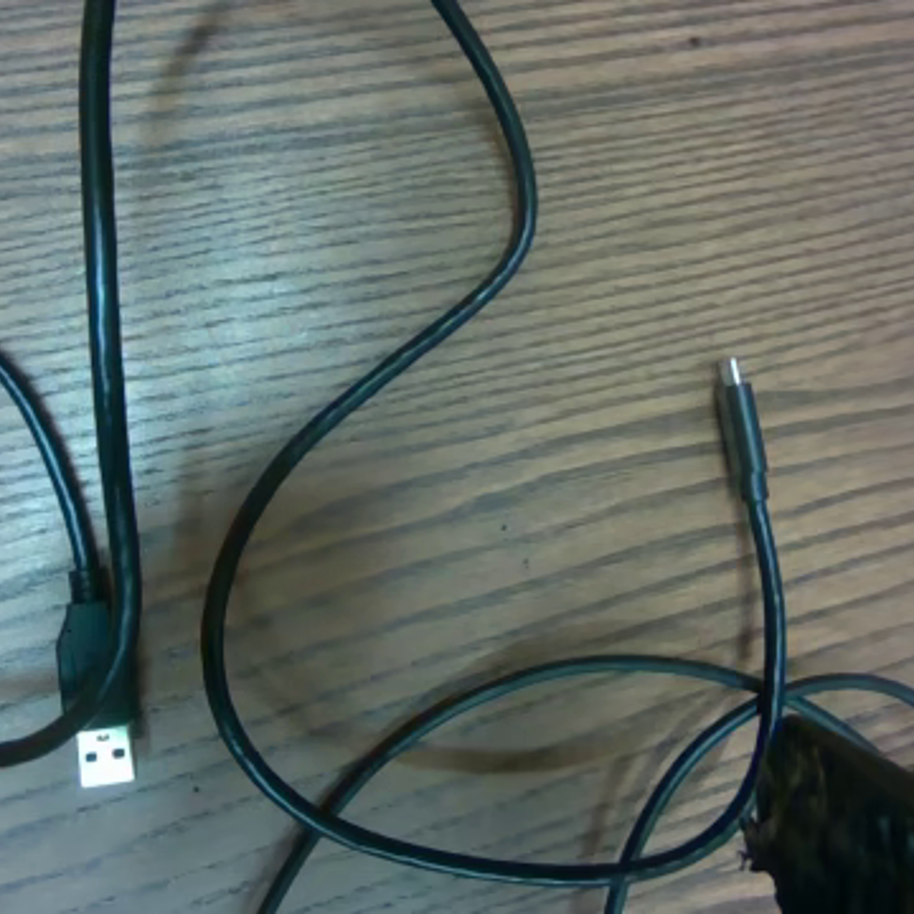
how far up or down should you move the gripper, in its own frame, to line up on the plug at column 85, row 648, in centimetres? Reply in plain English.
The up/down offset of the plug at column 85, row 648 from the tool axis, in the gripper's frame, is 4.4 centimetres down.

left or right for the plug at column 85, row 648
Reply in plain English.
Relative to my fingers, the plug at column 85, row 648 is on my left.

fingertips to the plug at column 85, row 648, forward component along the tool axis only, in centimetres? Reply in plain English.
Projected onto the approach axis, the distance from the fingertips to the plug at column 85, row 648 comes to 7.5 centimetres.

